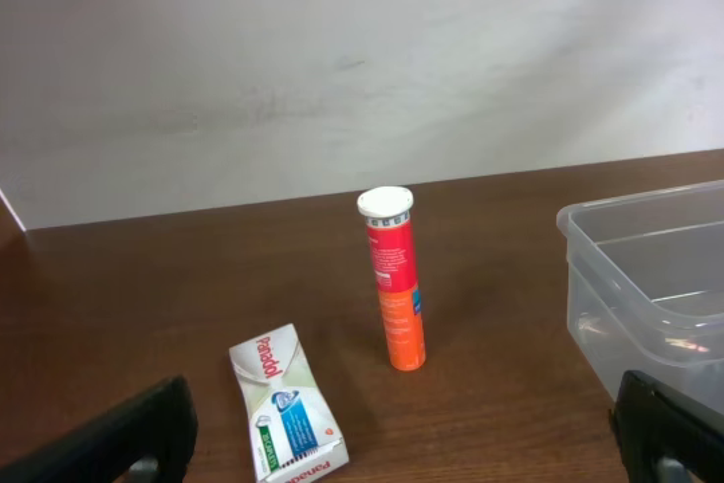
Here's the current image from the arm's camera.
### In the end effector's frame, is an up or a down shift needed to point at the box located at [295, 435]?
In the gripper's frame, pointing straight at the box located at [295, 435] requires the gripper to move down.

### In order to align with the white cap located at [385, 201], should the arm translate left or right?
Left, no doubt.

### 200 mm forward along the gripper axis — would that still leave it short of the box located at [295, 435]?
no

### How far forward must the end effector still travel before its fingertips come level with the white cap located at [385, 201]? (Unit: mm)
Estimated 180 mm.

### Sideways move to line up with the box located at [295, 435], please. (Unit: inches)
2.5 in to the left to line up with the box located at [295, 435].

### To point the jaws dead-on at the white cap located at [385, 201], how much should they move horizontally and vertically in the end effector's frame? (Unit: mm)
To center the white cap located at [385, 201] on the tool axis, the gripper moves 14 mm to the left and 23 mm down.

